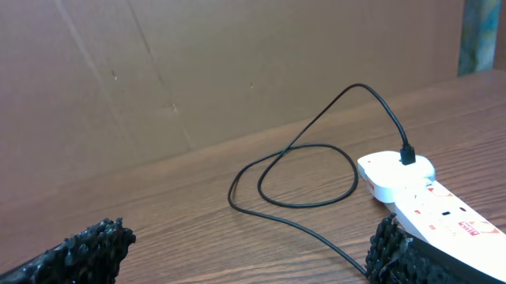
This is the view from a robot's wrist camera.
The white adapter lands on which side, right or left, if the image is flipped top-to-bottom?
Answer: Right
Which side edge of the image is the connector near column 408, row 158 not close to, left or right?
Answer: Left
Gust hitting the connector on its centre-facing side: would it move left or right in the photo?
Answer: Right
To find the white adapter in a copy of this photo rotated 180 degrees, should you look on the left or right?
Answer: Left
